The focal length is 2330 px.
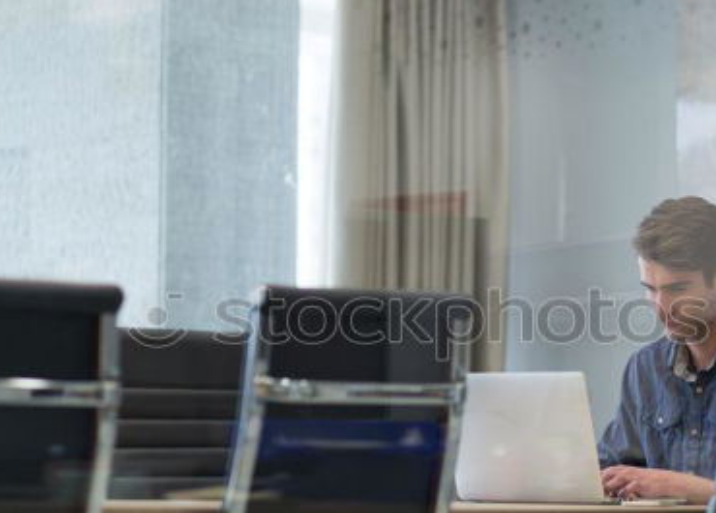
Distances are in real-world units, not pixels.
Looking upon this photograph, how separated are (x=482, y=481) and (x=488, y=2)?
1205 millimetres

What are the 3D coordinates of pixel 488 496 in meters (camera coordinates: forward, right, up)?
(4.95, 0.28, -0.51)

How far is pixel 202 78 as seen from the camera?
509 centimetres

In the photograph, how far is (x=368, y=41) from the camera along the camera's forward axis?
5.30 meters

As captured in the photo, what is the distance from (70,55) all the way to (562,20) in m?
1.31

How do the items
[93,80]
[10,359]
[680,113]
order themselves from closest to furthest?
[10,359]
[93,80]
[680,113]

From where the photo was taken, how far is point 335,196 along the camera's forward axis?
5204 millimetres

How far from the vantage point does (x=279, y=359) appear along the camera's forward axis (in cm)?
419

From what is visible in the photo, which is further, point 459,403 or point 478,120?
point 478,120

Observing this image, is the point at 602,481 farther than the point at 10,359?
Yes

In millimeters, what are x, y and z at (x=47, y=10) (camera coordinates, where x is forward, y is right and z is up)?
(4977, -657, 520)

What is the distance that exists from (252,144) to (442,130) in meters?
0.51

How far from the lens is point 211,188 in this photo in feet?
16.6

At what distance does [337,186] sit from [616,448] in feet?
2.86

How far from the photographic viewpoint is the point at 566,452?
16.5 feet

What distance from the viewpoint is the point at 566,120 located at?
221 inches

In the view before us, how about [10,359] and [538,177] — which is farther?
[538,177]

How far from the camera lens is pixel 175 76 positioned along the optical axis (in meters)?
5.07

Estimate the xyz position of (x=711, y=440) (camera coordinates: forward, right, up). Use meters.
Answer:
(5.03, 0.77, -0.40)

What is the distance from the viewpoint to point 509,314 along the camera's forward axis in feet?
17.3

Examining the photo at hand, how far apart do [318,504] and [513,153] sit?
57.9 inches

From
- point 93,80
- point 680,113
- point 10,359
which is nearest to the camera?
point 10,359

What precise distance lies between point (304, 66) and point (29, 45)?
2.07 feet
